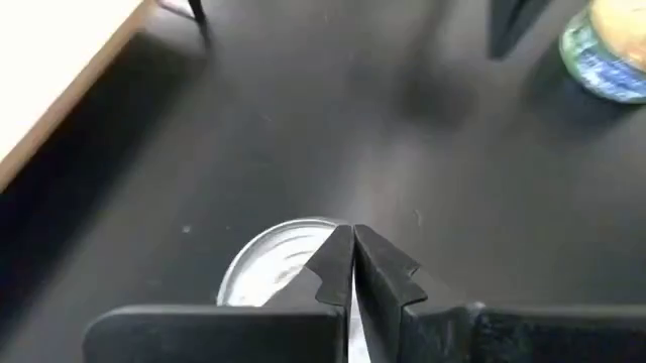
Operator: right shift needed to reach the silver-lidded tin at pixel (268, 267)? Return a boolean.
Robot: false
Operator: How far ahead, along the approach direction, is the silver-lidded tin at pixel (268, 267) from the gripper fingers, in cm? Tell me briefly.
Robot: 6.0 cm from the fingertips.
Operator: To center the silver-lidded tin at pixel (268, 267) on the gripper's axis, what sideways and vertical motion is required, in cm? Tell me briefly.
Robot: It's 4.2 cm left and 5.1 cm down.
